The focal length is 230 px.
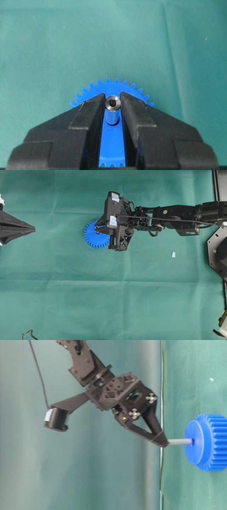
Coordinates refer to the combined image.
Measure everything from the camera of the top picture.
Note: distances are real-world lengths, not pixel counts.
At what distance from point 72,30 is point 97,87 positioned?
4.14 inches

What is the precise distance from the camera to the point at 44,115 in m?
0.246

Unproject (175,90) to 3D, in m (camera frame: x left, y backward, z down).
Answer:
(-0.072, -0.259, 0.003)

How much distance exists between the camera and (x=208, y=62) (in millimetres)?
273

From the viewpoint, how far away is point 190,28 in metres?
0.286

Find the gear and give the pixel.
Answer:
[112,145]

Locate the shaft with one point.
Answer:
(112, 110)

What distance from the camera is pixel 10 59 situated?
0.271m

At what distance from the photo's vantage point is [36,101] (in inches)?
10.00

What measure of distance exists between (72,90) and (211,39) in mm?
179

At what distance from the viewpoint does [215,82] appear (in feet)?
0.873

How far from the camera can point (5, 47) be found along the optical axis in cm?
27.6

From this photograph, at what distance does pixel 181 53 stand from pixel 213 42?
4.3 cm

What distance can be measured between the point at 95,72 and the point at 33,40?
0.288ft

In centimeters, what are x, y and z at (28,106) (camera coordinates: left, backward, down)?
(9.1, -25.3, 2.0)

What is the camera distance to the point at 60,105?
249mm
